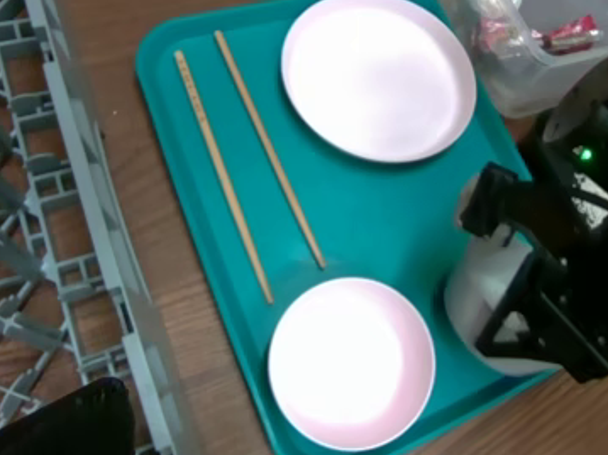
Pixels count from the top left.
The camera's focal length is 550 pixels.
In terms of distance to the camera, between point x=244, y=278 and point x=563, y=109 the larger belongs to point x=244, y=278.
Measured from the camera, the farther of point x=449, y=452 and point x=100, y=430 is point x=449, y=452.
From the viewpoint of this photo, point x=24, y=115 is 46.7 cm away.
The segment joining point x=563, y=109 and point x=188, y=19 has a length of 35.9 cm.
The scene depth at point x=354, y=27 is 53.3 cm.
From the viewpoint of this photo, point x=188, y=19 is 50.6 cm away.
